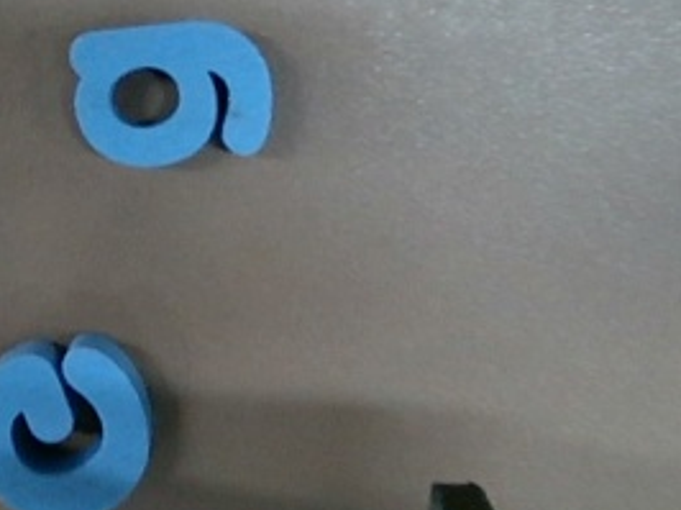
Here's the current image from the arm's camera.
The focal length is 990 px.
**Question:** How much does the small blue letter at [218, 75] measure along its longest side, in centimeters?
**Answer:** About 3.3 centimeters.

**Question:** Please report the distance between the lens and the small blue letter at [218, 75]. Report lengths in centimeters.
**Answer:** About 16.6 centimeters.

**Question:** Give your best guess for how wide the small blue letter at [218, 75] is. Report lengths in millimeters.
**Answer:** About 23 millimeters.

